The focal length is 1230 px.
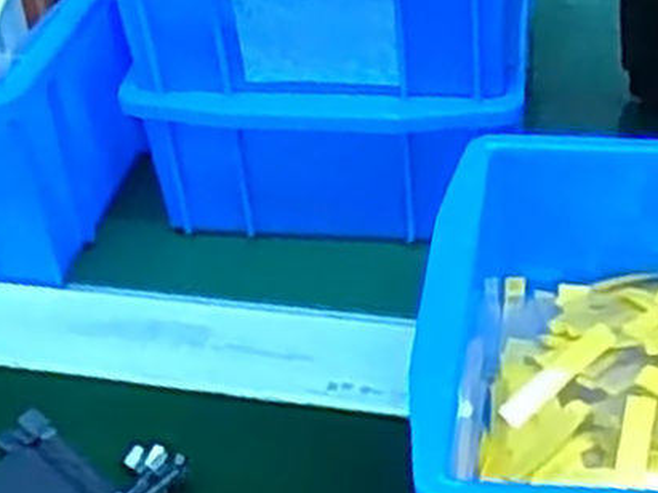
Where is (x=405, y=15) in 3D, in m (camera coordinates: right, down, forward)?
(0.023, -0.070, 0.369)

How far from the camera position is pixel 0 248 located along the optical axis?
1.370 ft

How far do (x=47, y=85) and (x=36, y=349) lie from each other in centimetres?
8.5

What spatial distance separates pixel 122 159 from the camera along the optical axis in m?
0.460

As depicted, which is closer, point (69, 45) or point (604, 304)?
point (604, 304)

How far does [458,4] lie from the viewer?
361 mm

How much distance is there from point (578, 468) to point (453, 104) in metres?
0.125

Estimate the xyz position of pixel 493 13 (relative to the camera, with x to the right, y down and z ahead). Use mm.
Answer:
(49, -70, 364)

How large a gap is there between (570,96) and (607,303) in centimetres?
24.4

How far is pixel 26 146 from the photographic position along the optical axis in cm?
38.8

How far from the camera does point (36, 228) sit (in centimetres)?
41.0

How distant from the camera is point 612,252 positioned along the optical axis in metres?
0.377

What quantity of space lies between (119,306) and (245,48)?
0.098 metres

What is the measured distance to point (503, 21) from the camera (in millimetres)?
368

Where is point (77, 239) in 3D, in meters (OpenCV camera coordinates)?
(-0.088, -0.003, 0.435)

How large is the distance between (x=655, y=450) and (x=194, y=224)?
193 millimetres

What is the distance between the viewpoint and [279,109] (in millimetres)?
400

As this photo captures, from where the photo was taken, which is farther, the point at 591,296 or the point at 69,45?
the point at 69,45

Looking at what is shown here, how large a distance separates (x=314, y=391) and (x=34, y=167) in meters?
0.116

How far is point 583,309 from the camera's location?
0.364 m
